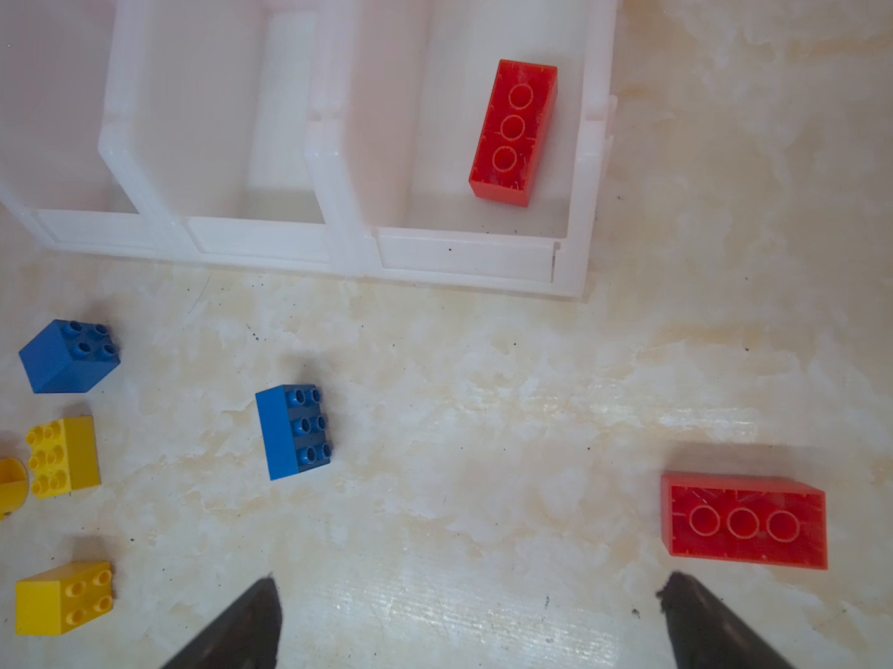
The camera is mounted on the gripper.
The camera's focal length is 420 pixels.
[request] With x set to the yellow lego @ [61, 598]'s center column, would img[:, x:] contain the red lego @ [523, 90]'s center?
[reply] yes
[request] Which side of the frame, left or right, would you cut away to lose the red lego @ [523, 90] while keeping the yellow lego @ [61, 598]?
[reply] right
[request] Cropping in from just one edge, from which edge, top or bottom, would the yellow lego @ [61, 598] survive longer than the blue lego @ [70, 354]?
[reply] top
